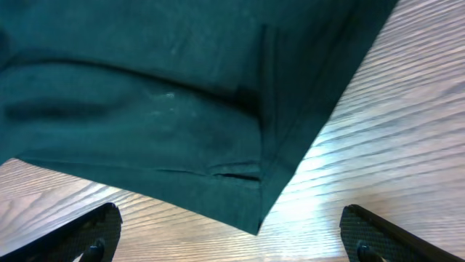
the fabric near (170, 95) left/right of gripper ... left
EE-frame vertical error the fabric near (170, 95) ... up 2.1 cm
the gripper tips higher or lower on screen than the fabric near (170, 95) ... lower
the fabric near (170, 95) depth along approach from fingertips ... 9.8 cm
